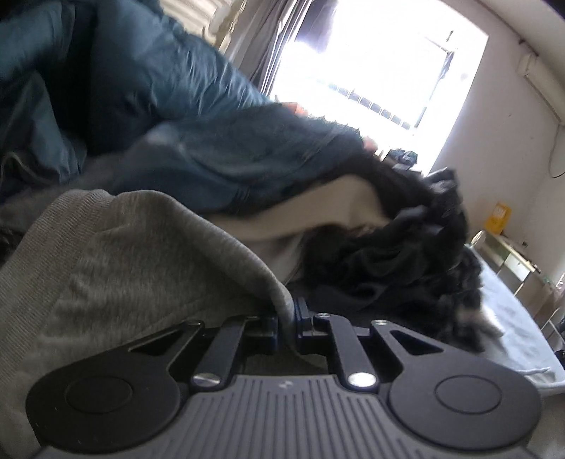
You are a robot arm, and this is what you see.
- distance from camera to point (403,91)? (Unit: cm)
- 221 cm.
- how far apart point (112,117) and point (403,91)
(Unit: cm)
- 277 cm.
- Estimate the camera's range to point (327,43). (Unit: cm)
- 178 cm.
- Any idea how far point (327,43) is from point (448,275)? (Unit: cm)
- 228 cm.
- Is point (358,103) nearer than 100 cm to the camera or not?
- No.
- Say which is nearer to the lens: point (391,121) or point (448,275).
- Point (448,275).
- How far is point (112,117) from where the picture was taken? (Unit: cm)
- 33 cm.
